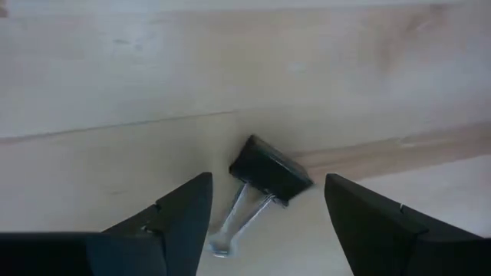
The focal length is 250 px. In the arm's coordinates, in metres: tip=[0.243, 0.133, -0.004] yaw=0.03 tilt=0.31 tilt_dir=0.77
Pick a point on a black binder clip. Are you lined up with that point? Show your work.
Black binder clip: pixel (268, 180)
Where the gripper would land: (267, 178)
Offset right in the picture ≈ 0.001 m
Offset up in the picture ≈ -0.001 m
Picture right, in the arm's axes = (cos(yaw), sin(yaw)) = (cos(0.03), sin(0.03)) = (1.000, 0.030)
Picture up, in the arm's axes = (-sin(yaw), cos(yaw)) = (-0.030, 1.000)
Move = offset right × picture right + offset up × picture up = 0.001 × (1.000, 0.030) + (-0.001) × (-0.030, 1.000) = (0.001, -0.001) m
Goal = tip + move = (0.243, 0.133) + (0.001, -0.001) = (0.244, 0.132) m
Distance to move = √(0.001² + (-0.001)²) = 0.001 m
Lined up (within 0.02 m)? 0.001 < 0.02, so yes
